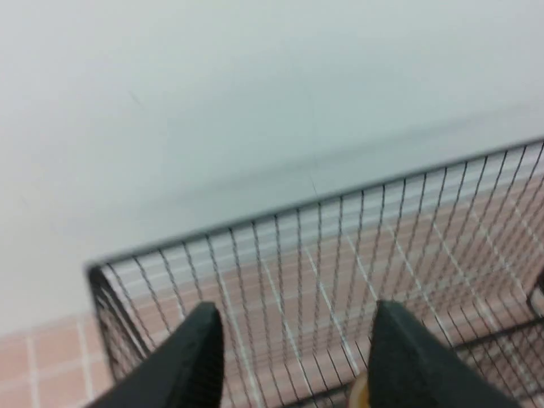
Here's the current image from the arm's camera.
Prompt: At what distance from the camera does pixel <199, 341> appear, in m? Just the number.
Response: 0.094

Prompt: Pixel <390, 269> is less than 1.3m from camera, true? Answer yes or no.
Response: Yes.

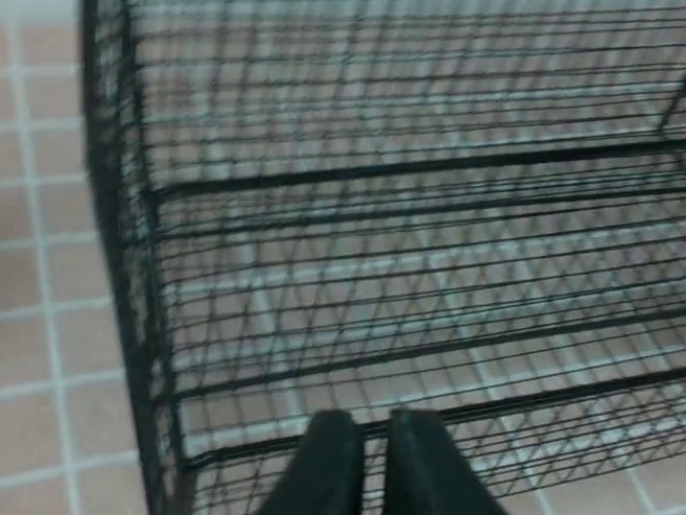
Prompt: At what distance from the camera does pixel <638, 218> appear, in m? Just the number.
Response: 0.547

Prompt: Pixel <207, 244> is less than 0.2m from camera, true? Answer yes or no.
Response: No.

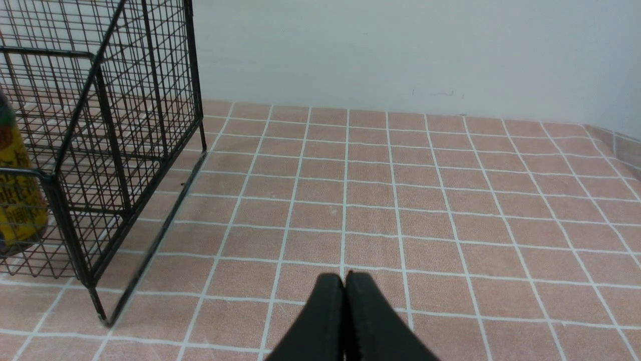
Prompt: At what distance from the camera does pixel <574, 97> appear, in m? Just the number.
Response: 0.563

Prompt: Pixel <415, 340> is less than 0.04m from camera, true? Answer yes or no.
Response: No.

